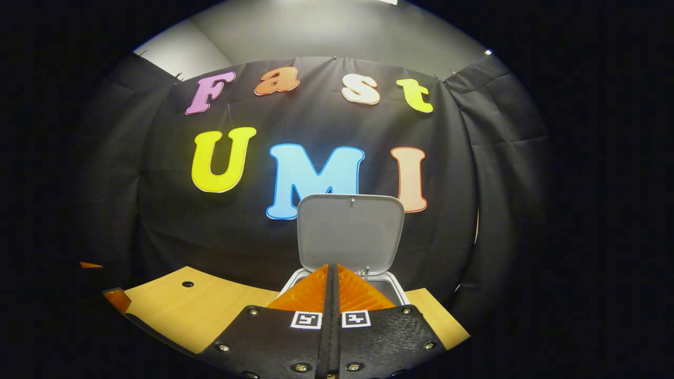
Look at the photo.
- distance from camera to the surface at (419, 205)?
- Around 0.616 m
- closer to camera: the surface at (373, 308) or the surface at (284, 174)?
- The surface at (373, 308)
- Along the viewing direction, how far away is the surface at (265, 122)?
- Around 0.554 m
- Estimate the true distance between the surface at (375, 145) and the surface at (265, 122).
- Around 0.440 m
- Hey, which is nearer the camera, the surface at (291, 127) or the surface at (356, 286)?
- The surface at (356, 286)
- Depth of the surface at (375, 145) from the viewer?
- Around 0.602 m
